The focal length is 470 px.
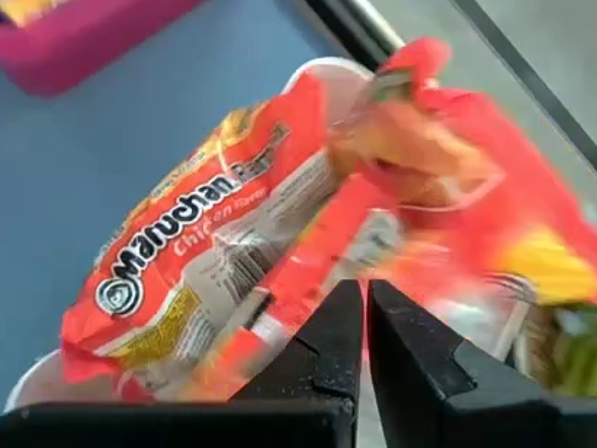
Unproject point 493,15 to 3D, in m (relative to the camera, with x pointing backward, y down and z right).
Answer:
(-1.519, -0.685, 0.640)

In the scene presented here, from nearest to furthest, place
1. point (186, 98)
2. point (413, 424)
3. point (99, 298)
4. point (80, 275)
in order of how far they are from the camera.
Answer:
point (413, 424), point (99, 298), point (80, 275), point (186, 98)

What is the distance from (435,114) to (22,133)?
217 millimetres

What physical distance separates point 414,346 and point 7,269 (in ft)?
0.756

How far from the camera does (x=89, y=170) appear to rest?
0.262 m

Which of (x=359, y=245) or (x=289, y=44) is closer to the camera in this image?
(x=359, y=245)

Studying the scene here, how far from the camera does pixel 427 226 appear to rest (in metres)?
0.164

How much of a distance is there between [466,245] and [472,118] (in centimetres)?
4.3

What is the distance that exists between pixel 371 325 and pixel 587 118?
169.5 centimetres

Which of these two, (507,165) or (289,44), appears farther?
(289,44)

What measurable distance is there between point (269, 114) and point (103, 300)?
85mm

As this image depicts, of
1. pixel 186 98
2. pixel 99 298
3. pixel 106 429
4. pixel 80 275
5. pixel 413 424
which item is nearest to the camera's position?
pixel 106 429

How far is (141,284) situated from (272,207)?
0.167 feet

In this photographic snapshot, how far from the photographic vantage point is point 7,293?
23.6 cm

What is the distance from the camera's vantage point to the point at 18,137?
259 mm

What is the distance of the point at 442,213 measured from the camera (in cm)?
16.2

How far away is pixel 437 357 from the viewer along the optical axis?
0.225 ft

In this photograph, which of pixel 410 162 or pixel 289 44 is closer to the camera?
pixel 410 162

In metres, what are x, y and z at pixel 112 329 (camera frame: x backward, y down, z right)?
(-0.152, 0.033, -0.058)

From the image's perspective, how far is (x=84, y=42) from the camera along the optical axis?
24.6cm

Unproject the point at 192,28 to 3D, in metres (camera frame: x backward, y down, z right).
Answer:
(-0.299, -0.121, -0.065)

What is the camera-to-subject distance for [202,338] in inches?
6.55

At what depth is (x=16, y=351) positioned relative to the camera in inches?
9.05
